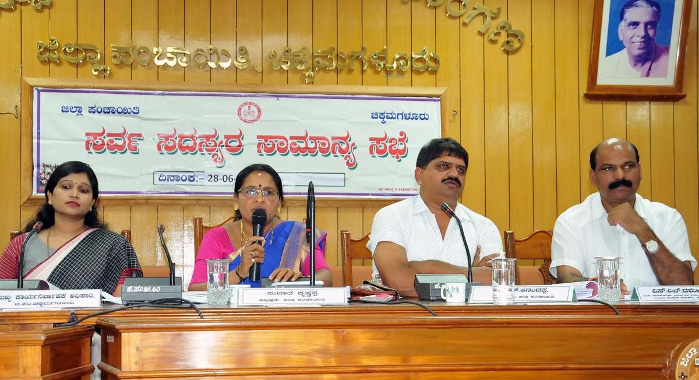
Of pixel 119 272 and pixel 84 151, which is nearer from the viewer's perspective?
pixel 119 272

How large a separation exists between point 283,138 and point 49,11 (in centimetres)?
144

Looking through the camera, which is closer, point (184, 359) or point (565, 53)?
point (184, 359)

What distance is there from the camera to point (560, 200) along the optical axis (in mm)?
4227

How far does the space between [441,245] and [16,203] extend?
231cm

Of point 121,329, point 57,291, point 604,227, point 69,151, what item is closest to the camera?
point 121,329

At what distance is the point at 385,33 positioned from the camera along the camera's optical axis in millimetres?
4141

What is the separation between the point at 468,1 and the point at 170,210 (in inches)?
82.2

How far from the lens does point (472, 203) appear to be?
4.18m

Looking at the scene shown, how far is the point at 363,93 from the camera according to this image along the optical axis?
13.3 ft

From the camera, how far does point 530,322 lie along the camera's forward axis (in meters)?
1.60

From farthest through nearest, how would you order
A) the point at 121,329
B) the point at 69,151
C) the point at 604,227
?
the point at 69,151, the point at 604,227, the point at 121,329

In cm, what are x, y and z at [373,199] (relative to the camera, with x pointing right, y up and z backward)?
(13, -5, -404)

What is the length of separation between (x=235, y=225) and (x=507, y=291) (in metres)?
1.30

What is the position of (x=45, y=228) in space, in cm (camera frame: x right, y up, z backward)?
(-126, -16, -298)

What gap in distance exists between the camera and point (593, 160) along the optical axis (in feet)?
9.48

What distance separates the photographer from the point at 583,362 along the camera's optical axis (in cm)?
160

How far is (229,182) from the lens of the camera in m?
3.95

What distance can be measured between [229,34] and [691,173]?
2841 millimetres

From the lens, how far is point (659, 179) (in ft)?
14.1

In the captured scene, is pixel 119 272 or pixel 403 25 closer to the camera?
pixel 119 272

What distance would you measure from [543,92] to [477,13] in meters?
0.61

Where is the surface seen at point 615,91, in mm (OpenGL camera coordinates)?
(1559, 579, -4215)
